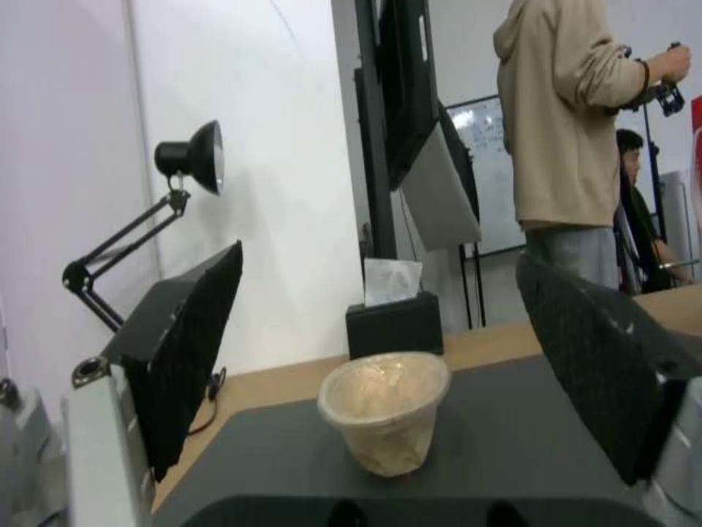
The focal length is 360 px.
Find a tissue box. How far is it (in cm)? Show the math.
Pixel: (408, 324)
Opposite edges: (348, 331), (440, 323)
Size in the image = √((440 − 348)² + (331 − 323)²) = 92 px
Physical size ≈ 19.4 cm
Distance from the camera = focal length × physical size ÷ size in the image = 360 × 19.4 ÷ 92 = 75.9 cm
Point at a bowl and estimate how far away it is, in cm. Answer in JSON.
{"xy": [381, 400], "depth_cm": 47.6}
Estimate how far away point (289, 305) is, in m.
0.927
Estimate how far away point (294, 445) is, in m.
0.490
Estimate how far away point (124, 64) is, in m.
0.920
